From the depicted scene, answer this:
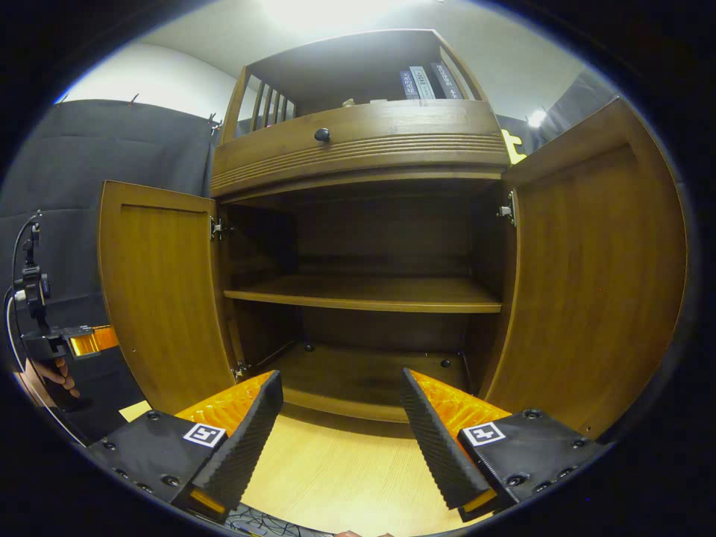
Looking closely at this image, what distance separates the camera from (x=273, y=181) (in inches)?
15.16

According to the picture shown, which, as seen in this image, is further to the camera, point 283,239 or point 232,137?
point 283,239

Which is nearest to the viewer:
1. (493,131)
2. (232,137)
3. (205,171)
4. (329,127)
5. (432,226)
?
(493,131)

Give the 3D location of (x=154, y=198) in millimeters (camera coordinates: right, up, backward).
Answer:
(-341, 141, -279)

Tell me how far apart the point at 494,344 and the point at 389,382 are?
325 millimetres

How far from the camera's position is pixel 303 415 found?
495 mm

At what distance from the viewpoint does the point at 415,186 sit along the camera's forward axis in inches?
16.42

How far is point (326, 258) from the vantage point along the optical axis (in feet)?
2.441

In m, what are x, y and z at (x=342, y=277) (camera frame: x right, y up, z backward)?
(-0.042, -0.027, -0.654)

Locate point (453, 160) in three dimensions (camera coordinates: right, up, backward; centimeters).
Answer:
(14.1, 17.7, -29.5)

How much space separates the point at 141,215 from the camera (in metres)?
0.262

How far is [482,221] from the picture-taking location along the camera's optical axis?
0.464m

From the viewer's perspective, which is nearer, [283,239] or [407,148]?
[407,148]

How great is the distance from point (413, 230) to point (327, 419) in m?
0.625

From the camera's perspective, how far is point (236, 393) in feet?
0.340

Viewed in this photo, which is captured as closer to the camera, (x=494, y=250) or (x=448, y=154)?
(x=448, y=154)

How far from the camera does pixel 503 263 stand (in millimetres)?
325

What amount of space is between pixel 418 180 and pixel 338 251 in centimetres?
42.8

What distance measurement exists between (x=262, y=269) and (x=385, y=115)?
0.504 metres

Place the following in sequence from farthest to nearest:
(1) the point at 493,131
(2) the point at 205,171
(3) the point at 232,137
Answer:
(2) the point at 205,171 → (3) the point at 232,137 → (1) the point at 493,131

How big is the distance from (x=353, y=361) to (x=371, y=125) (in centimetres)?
69.2

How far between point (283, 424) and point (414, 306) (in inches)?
18.04

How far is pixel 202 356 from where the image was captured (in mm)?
392
